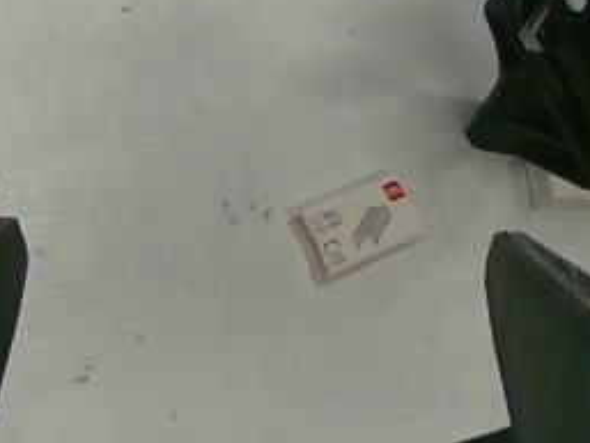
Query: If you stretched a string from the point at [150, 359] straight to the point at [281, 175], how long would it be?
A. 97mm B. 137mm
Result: A.
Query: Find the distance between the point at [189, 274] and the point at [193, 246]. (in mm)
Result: 12mm
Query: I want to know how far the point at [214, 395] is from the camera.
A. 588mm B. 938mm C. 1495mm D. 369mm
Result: D.
